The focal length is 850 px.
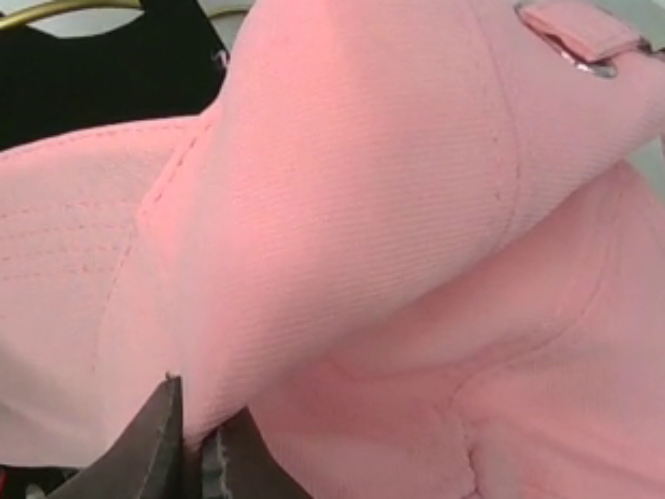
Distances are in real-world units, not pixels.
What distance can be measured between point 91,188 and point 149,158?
0.02 meters

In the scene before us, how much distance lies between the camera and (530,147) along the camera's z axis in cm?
15.5

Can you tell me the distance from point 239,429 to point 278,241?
0.096 feet

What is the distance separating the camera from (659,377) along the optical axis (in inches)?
7.64

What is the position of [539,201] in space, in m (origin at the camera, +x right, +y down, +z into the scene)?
(0.037, -0.008, 0.157)

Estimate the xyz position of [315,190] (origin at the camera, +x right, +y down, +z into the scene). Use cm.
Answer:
(-0.3, -0.9, 13.0)

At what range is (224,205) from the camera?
0.13 metres

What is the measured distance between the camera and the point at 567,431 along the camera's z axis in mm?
187

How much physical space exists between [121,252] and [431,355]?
0.07m

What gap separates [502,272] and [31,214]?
107 mm

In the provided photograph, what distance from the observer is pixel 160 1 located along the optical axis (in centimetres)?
30.4

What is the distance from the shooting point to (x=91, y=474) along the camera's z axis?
0.313ft

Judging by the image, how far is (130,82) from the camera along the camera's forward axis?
11.95 inches

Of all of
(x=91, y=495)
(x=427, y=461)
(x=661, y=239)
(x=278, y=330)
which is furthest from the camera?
(x=661, y=239)

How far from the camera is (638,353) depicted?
0.629 ft

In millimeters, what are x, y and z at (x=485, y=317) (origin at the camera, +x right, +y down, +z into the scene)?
(31, 14, 178)

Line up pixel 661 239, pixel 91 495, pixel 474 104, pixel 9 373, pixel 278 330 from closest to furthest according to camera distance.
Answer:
pixel 91 495, pixel 278 330, pixel 474 104, pixel 661 239, pixel 9 373

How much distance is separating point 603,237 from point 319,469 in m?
0.08

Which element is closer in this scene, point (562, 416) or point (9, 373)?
point (562, 416)

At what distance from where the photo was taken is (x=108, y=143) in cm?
17.2

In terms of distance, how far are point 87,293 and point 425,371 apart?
80mm

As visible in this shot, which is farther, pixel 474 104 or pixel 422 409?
pixel 422 409
